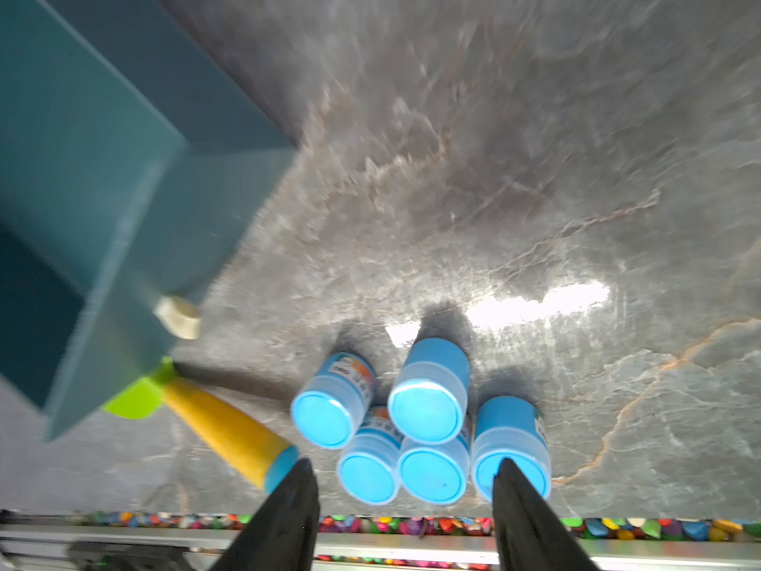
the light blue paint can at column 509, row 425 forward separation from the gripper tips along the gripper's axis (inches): 2
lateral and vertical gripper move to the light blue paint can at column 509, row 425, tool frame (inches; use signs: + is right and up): (+2, -1)
